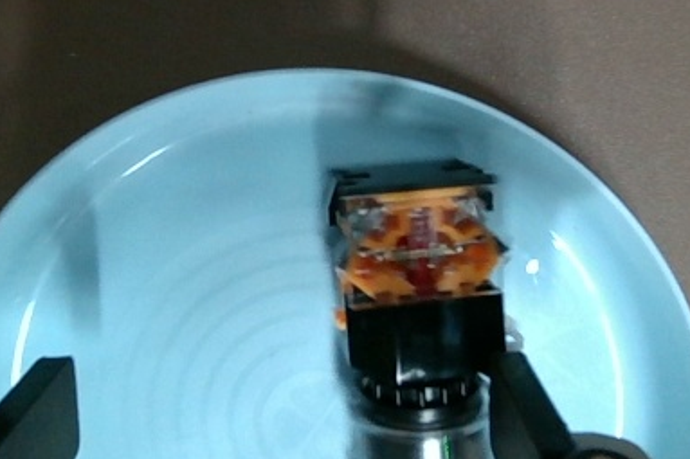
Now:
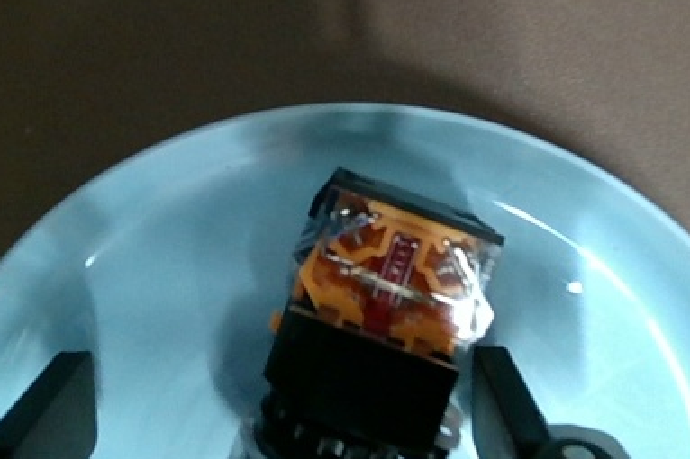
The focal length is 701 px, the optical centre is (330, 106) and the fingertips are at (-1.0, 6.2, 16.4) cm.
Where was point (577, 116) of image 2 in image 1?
[561, 109]
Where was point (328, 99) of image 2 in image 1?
[341, 65]
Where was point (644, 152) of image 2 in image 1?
[613, 148]
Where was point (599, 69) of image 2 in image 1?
[585, 71]
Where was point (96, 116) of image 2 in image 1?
[136, 50]
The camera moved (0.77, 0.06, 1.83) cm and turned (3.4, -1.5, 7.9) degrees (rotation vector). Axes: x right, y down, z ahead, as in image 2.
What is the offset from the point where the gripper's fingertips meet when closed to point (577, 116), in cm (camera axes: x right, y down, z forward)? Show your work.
Match in image 1: (561, 109)
Lens distortion: small
Corrected for the turn = (561, 109) rotated by (-3.4, 1.5, -7.9) degrees = (583, 117)
Disparity in x = 583 − 577 = 6 px, too small to triangulate
Depth ≈ 14.5 cm
Right of the camera = (x − centre x) × depth / focal length = (577 − 330) × 14.5 / 701 = 5.1 cm
Down from the camera = (y − centre y) × depth / focal length = (116 − 106) × 14.5 / 701 = 0.2 cm
From the fingertips = (right, down, depth) − fingertips = (5.1, 0.2, 14.5) − (-1.0, 6.2, 16.4) = (6.1, -6.0, -1.9) cm
Would closing now pinch that exact spot? no
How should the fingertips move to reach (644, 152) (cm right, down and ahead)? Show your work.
Match in image 1: (613, 148)
Lens distortion: small
Corrected for the turn = (613, 148) rotated by (-3.4, 1.5, -7.9) degrees = (642, 149)
Disparity in y = 149 − 152 = -3 px, too small to triangulate
Depth ≈ 14.5 cm
Right of the camera = (x − centre x) × depth / focal length = (644 − 330) × 14.5 / 701 = 6.5 cm
Down from the camera = (y − centre y) × depth / focal length = (152 − 106) × 14.5 / 701 = 1.0 cm
From the fingertips = (right, down, depth) − fingertips = (6.5, 1.0, 14.5) − (-1.0, 6.2, 16.4) = (7.5, -5.2, -1.9) cm
Would closing now pinch that exact spot? no
